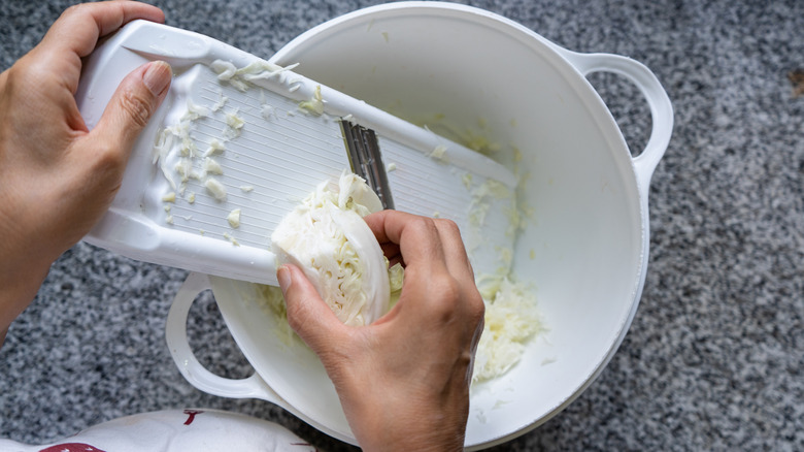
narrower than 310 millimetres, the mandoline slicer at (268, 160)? yes
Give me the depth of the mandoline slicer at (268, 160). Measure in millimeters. 536 millimetres
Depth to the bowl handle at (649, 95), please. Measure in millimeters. 592 millimetres
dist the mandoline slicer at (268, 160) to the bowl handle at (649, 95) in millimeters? 295 millimetres
